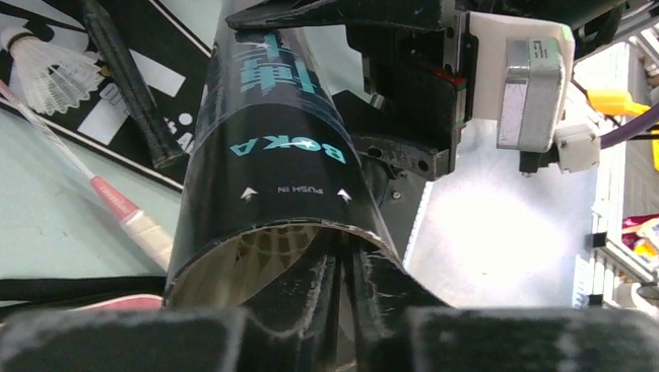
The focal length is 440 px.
The camera sees the surface at (583, 163) at a depth of 20.2 cm.
The scene depth at the surface at (514, 184) is 71.8 cm.
The distance from the camera to the surface at (442, 219) is 62.0 cm.
The surface at (417, 0) is at a depth of 20.0 cm.
